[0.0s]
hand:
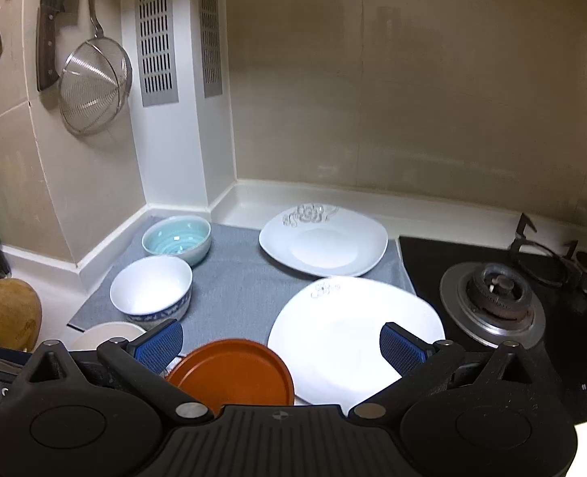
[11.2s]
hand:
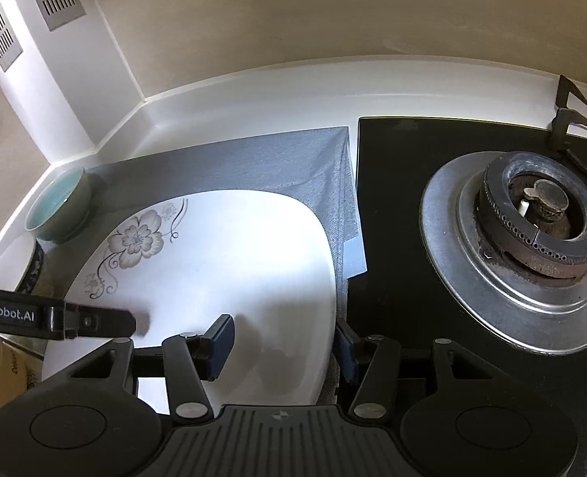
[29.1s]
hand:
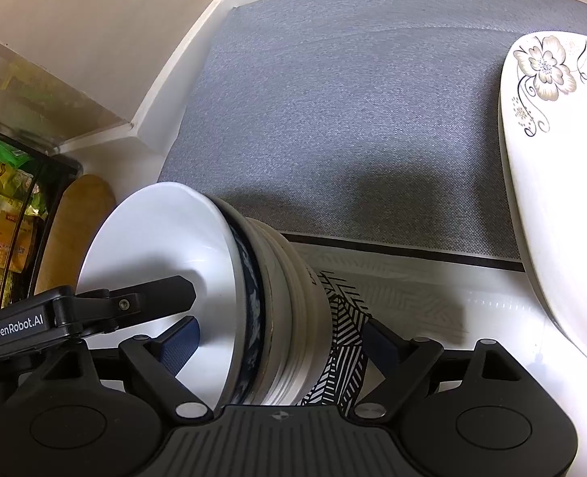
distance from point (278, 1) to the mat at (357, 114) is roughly 8 inches
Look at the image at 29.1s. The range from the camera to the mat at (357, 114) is 8 inches.
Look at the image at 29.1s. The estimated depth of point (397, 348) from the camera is 4 inches.
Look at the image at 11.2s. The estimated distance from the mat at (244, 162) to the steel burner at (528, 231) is 11 inches.
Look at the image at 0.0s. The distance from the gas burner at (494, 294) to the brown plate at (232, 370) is 15 inches.
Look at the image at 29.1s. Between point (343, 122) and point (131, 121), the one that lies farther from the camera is point (131, 121).
